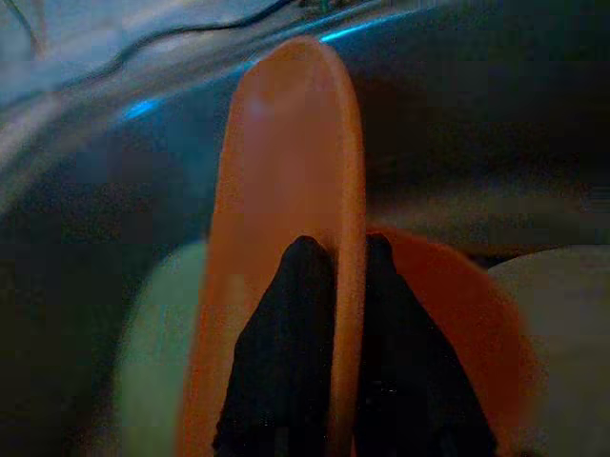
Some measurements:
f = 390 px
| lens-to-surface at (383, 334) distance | 6.3 cm |
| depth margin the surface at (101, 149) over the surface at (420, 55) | 4.7 cm |
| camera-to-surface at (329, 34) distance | 27.5 cm |
